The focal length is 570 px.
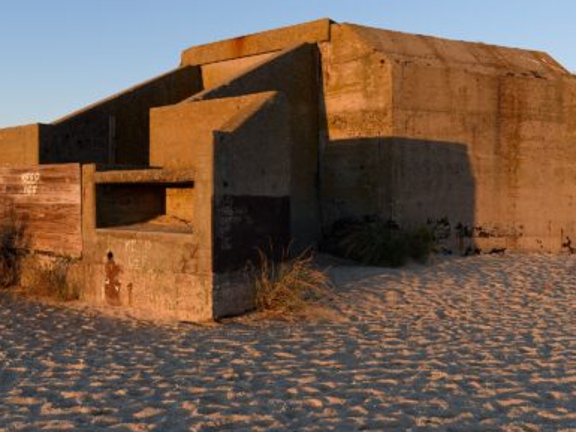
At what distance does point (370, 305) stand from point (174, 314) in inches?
94.7

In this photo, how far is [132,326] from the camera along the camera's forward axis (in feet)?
21.0

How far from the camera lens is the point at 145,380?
4593 mm

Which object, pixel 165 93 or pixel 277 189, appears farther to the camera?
pixel 165 93

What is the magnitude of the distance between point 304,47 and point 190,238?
5399 mm

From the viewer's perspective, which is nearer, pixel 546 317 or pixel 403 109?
pixel 546 317

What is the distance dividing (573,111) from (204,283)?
8416mm

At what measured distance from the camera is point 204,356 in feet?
17.1

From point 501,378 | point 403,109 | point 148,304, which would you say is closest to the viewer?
point 501,378

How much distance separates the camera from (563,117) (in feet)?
36.4

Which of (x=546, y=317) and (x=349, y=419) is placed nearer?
(x=349, y=419)

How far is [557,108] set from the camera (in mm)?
11068

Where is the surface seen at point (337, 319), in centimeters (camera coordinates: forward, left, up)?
(664, -56, -118)

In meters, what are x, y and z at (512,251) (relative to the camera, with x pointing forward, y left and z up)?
(10.88, -4.19, -0.66)

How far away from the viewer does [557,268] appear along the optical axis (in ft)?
32.1

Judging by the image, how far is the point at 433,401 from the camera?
4172 mm

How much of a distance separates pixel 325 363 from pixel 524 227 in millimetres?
7288

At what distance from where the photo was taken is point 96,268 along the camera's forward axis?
7.42 m

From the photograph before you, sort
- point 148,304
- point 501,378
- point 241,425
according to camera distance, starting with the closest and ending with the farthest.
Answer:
point 241,425
point 501,378
point 148,304

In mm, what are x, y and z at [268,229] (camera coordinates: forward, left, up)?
(6939, 239, -160)

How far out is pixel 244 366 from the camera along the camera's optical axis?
4.91m

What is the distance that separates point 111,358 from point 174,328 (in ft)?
3.45

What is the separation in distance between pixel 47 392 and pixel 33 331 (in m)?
2.12
